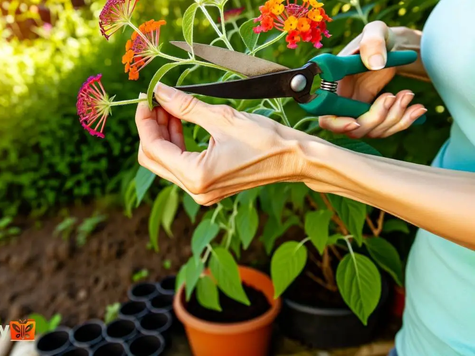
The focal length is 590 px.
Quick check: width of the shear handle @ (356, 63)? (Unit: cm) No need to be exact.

I'd put it at 2cm.

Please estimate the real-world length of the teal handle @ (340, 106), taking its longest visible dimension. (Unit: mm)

113mm end to end.

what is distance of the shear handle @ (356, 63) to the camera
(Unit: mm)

It's about 539mm away.

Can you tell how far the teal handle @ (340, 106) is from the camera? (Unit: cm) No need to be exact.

I'd estimate 54cm.

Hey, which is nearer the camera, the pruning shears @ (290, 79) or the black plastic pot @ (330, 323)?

That would be the pruning shears.

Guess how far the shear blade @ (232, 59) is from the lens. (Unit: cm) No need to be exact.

52cm or so.

